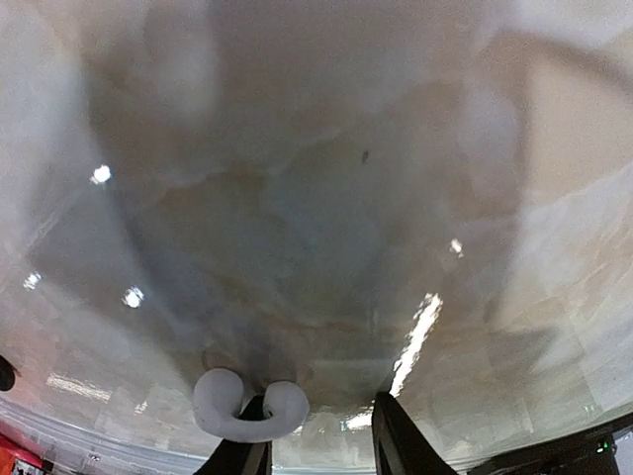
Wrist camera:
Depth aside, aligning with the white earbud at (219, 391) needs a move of 25 millimeters left and 22 millimeters up.
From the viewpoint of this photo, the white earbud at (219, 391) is 74 millimeters away.
